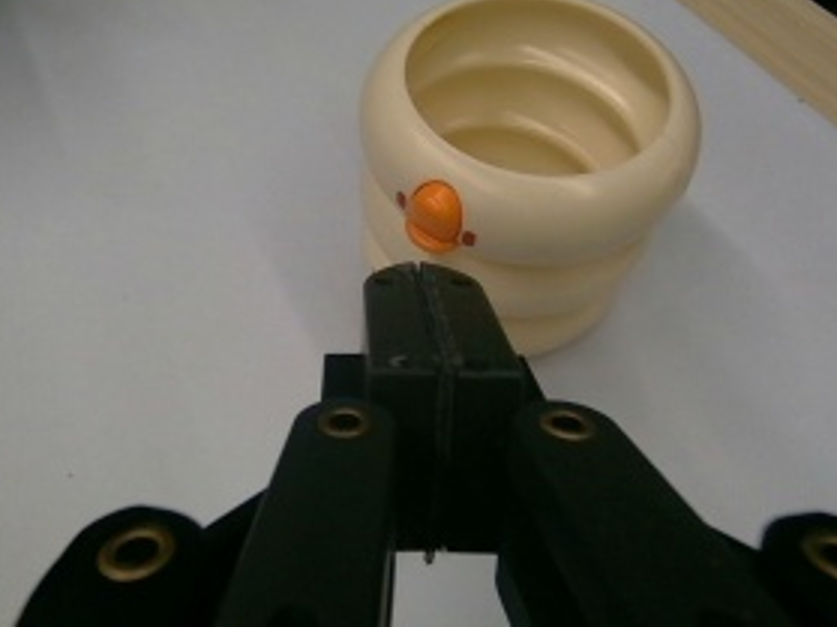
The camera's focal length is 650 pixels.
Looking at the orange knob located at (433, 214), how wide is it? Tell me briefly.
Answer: In reality, the orange knob located at (433, 214) is 1.6cm wide.
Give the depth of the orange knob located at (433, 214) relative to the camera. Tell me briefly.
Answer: Looking through the camera, the orange knob located at (433, 214) is about 17.9cm away.
